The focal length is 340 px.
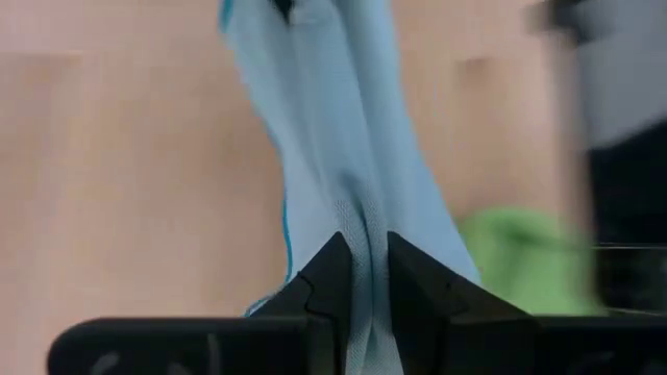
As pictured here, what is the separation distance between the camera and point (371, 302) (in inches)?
3.64

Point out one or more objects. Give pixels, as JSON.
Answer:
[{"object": "blue towel", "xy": [344, 156]}]

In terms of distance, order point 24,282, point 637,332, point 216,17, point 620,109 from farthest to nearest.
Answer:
point 620,109 > point 216,17 > point 24,282 > point 637,332

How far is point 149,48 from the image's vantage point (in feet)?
0.728

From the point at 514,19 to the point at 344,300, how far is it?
29.5 centimetres

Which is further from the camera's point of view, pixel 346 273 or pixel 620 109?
pixel 620 109

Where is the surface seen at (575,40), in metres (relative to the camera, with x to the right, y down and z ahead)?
(0.200, -0.126, 0.278)

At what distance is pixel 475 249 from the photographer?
0.208m

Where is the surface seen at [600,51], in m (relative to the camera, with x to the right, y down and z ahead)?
(0.221, -0.116, 0.278)

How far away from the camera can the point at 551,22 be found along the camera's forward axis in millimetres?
276

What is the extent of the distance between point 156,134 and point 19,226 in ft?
0.307

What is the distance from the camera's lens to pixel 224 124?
223 mm

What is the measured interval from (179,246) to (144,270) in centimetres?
2.5

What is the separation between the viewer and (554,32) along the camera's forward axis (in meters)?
0.276

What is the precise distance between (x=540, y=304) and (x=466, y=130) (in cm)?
12.7

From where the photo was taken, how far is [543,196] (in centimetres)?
25.4

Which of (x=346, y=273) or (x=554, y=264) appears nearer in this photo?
(x=346, y=273)

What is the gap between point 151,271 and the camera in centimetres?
20.5
